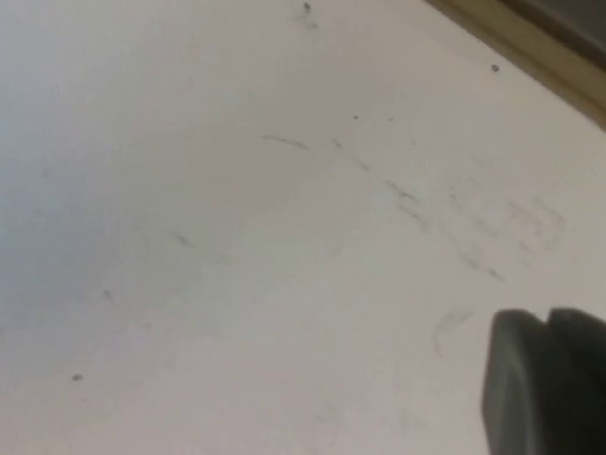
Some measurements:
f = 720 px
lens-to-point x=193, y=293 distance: 33 cm.
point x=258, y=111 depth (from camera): 36 cm.
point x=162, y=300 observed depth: 32 cm.
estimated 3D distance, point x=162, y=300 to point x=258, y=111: 11 cm.
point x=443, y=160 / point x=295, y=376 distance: 13 cm.
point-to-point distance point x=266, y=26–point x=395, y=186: 11 cm.
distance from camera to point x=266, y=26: 38 cm.
